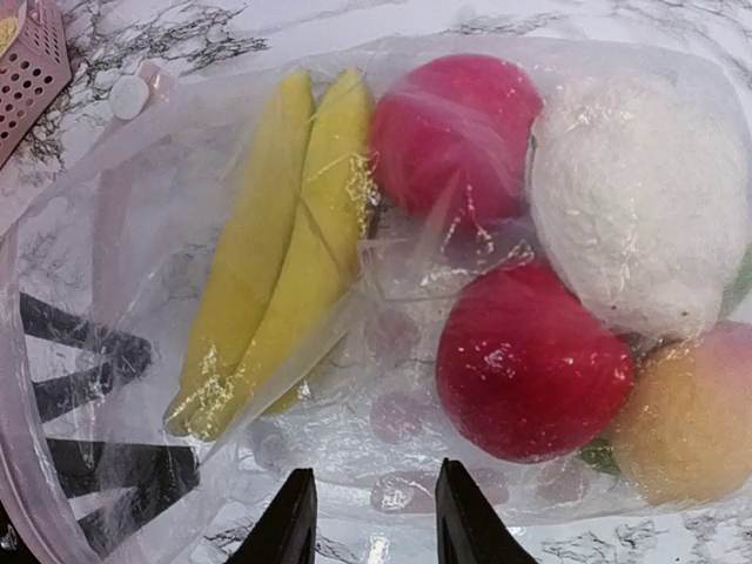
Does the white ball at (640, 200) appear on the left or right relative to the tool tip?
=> In this image, the white ball at (640, 200) sits on the gripper's right.
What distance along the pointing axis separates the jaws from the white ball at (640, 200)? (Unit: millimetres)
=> Along where the gripper points, the separation between its tips and the white ball at (640, 200) is 47 millimetres.
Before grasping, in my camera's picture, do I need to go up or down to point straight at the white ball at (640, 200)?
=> To be aimed dead at the white ball at (640, 200), I should move in my camera view up.
